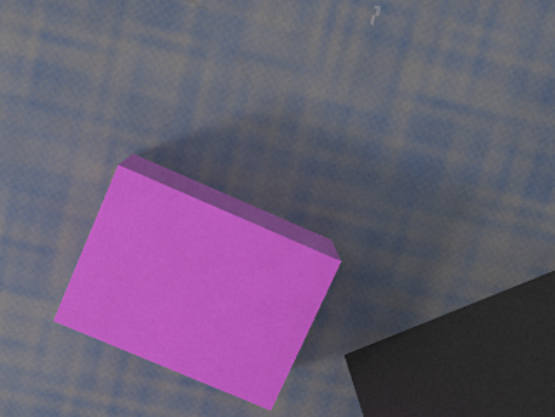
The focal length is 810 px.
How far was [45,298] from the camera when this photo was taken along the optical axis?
20.5 centimetres

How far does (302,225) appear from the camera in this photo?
20.3 centimetres

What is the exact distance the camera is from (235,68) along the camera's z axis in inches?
7.72

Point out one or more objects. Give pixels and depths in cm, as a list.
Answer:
- block [198,281]: 18.2 cm

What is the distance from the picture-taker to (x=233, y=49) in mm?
195

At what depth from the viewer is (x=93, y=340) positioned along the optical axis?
0.679 ft

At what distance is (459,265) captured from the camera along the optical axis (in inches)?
8.13

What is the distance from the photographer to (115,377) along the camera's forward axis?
8.22 inches
